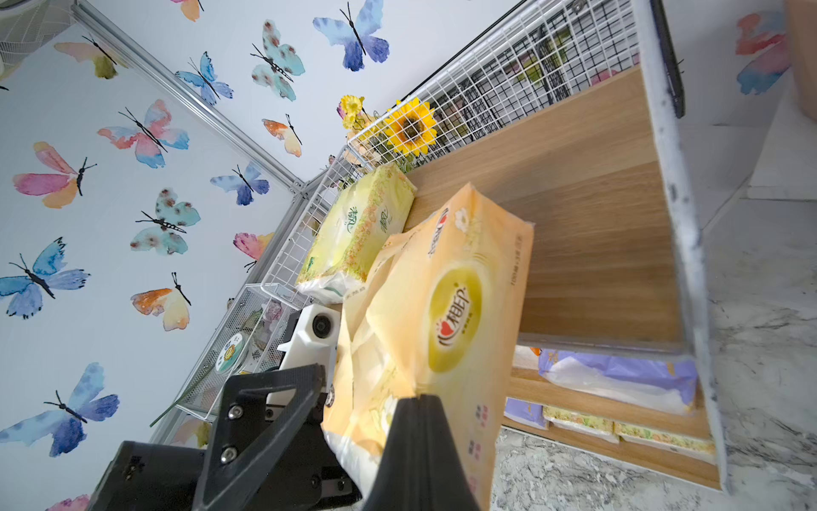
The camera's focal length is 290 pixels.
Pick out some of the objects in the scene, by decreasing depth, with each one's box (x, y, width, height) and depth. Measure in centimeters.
1. white wire basket: [177, 284, 119, 138], 66.9 cm
2. yellow flower: [385, 98, 52, 58], 40.6 cm
3. yellow flower: [340, 95, 25, 24], 39.5 cm
4. yellow green tissue pack: [296, 163, 120, 140], 25.6 cm
5. yellow green tissue pack: [322, 184, 211, 327], 10.6 cm

